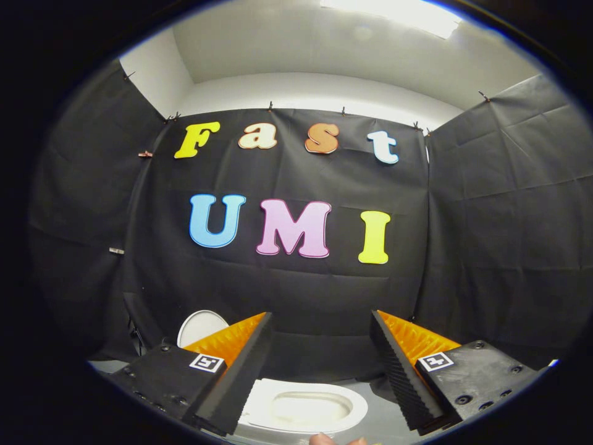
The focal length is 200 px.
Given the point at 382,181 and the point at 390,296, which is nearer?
the point at 390,296

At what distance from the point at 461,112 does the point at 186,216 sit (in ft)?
9.28

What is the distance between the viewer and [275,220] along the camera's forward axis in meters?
1.02

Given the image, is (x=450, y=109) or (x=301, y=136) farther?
(x=450, y=109)

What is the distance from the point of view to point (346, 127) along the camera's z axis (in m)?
1.12

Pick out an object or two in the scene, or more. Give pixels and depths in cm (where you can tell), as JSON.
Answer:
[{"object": "toilet lid", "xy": [201, 325]}, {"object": "pale grey floor", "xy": [378, 414]}, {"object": "small square marker", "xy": [207, 362]}, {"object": "overhead light", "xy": [395, 15]}, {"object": "cloth wall", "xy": [320, 290], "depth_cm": 96.0}]

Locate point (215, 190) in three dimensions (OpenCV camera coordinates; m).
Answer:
(-0.466, -0.205, 1.051)

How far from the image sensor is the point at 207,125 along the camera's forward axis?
3.709 feet

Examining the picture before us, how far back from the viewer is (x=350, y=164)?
1069 millimetres

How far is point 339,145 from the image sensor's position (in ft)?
3.59

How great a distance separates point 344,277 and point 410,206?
0.60m

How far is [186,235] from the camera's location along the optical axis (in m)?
1.01

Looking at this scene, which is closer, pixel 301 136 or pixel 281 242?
pixel 281 242

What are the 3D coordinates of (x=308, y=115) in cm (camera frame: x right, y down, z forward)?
(5.2, -82.1, 114.6)

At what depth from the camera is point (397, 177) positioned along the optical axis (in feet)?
3.44

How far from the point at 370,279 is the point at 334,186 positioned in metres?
0.60

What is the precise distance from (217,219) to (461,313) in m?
1.42

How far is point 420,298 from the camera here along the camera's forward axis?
0.91 m
